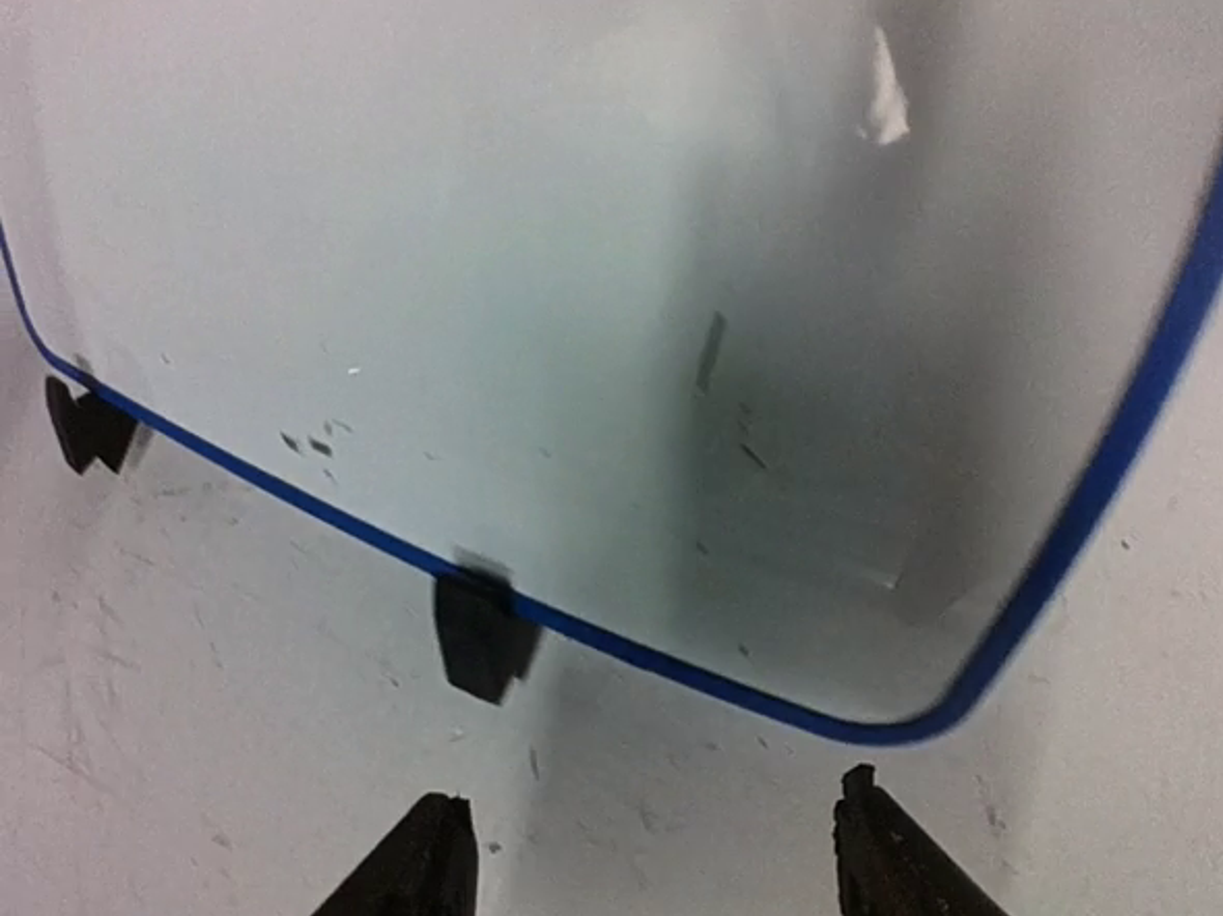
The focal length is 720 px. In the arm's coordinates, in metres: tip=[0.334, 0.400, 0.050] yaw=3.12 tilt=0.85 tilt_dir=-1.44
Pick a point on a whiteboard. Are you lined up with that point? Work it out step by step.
Whiteboard: pixel (577, 276)
Where the gripper would land if lowered straight down: (700, 798)
Error right in the image ~ -0.006 m
Error up in the image ~ 0.070 m
Image right, in the arm's axes = (cos(yaw), sin(yaw)) = (cos(3.12), sin(3.12)) = (-1.000, 0.022)
Image up, in the arm's axes = (-sin(yaw), cos(yaw)) = (-0.022, -1.000)
Move = error right * image right + error up * image up = -0.006 * (-1.000, 0.022) + 0.070 * (-0.022, -1.000) = (0.004, -0.070) m
Goal = tip + move = (0.334, 0.400) + (0.004, -0.070) = (0.338, 0.330) m
Distance to move = sqrt(0.004**2 + (-0.070)**2) = 0.070 m
Lined up (within 0.02 m)? 0.070 >= 0.02, so no
